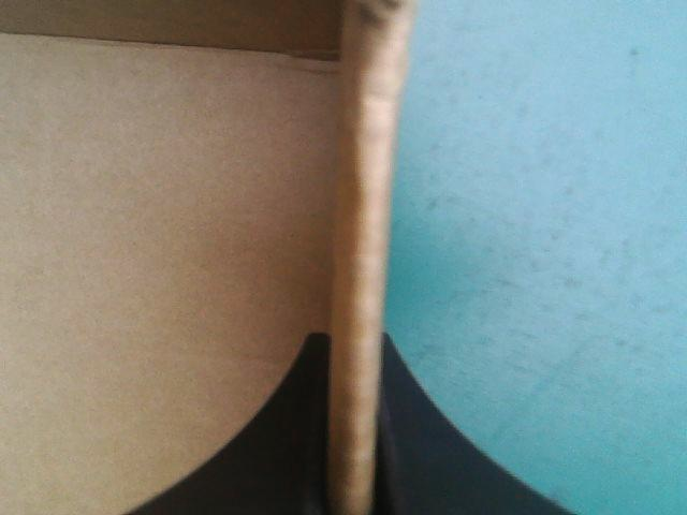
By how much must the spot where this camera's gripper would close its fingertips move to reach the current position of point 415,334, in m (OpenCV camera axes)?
(0.022, 0.000, 0.048)

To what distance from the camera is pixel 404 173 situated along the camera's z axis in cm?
16.0

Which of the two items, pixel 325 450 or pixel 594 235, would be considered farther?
pixel 594 235

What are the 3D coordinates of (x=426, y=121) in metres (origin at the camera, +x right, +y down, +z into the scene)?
(0.025, -0.033, 0.157)

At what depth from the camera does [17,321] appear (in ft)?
0.557

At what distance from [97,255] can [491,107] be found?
127mm

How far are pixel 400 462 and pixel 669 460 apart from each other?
0.495ft

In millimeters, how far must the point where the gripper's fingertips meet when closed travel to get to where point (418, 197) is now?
62

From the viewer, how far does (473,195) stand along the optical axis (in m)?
0.161

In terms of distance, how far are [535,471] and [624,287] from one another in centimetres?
6.8

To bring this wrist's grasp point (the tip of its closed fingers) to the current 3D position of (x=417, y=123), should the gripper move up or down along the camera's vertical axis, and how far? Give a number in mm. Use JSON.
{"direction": "up", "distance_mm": 64}

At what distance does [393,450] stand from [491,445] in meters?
0.118

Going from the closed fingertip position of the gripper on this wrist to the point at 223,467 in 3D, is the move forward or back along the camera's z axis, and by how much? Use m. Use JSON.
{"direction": "back", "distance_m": 0.053}

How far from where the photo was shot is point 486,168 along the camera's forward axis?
159mm

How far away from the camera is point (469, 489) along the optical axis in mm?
65

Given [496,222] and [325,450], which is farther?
[496,222]

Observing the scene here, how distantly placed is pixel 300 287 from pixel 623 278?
10.0 cm

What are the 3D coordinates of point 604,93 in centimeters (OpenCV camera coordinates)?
(7.5, -4.0, 15.4)

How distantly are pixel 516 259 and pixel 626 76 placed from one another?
0.060 m

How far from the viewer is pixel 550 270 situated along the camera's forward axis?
0.542ft

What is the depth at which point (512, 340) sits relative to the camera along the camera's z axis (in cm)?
17.0

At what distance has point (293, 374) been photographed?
98mm

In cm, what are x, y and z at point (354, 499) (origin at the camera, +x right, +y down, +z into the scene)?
(0.2, 4.2, 8.4)

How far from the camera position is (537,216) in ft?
0.531
